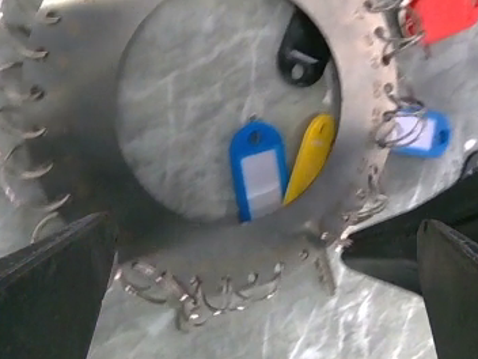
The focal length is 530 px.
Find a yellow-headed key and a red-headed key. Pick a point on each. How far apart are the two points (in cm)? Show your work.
Yellow-headed key: at (318, 139), depth ≈ 21.6 cm
Red-headed key: at (447, 10), depth ≈ 23.5 cm
Difference in the image plane ≈ 8.3 cm
Depth difference = 23.5 - 21.6 = 1.9 cm
Distance = √(difference in the image plane² + depth difference²) = √(8.3² + 1.9²) = 8.5 cm
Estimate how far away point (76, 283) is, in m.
0.124
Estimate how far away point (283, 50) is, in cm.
20.2
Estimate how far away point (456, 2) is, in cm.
23.7
